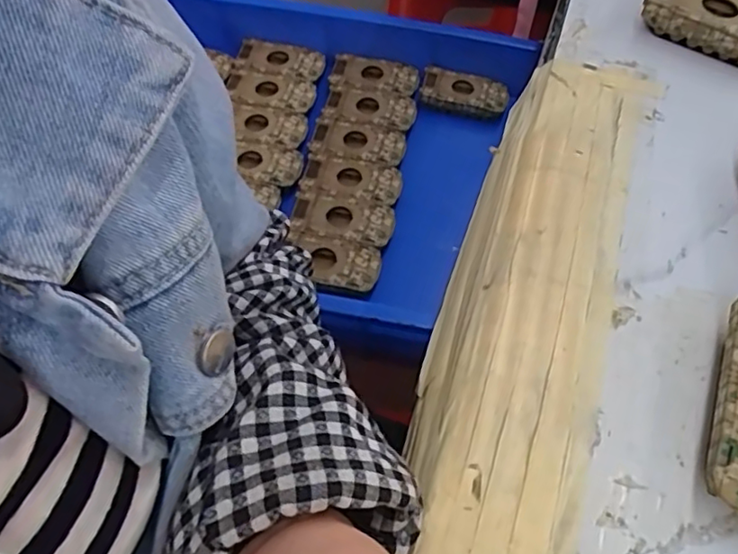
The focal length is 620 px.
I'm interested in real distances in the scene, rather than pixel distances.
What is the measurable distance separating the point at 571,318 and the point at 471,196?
368 millimetres

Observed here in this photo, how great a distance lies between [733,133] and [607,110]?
0.075 m

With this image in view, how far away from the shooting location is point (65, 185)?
17.1 cm

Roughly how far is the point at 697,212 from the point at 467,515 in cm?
20.6

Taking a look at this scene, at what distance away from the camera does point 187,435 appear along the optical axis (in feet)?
0.724

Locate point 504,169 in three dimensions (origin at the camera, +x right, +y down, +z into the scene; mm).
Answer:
(79, -63, 352)

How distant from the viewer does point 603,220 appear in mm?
317

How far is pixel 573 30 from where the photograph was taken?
0.409 meters

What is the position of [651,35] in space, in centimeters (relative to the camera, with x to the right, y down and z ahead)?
(19.6, -16.8, 40.5)

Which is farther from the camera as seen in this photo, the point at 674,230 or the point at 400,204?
the point at 400,204

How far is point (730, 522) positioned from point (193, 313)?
221mm

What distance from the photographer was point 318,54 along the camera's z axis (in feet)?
2.331

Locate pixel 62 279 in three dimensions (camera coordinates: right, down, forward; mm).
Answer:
(-80, 0, 172)

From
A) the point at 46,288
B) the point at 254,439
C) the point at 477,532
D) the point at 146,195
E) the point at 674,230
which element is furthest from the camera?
the point at 674,230

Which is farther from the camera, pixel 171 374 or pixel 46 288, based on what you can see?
pixel 171 374

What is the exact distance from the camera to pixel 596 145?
0.344 meters

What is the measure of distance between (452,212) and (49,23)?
491 mm

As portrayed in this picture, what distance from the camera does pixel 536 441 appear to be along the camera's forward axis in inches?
9.94

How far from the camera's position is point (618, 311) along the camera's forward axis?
0.290 meters

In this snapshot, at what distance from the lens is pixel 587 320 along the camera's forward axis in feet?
0.933

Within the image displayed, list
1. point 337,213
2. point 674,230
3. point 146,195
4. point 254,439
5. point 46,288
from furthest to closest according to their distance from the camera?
point 337,213 > point 674,230 > point 254,439 > point 146,195 > point 46,288

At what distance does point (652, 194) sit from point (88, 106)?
0.936 feet

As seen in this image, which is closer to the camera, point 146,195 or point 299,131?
point 146,195
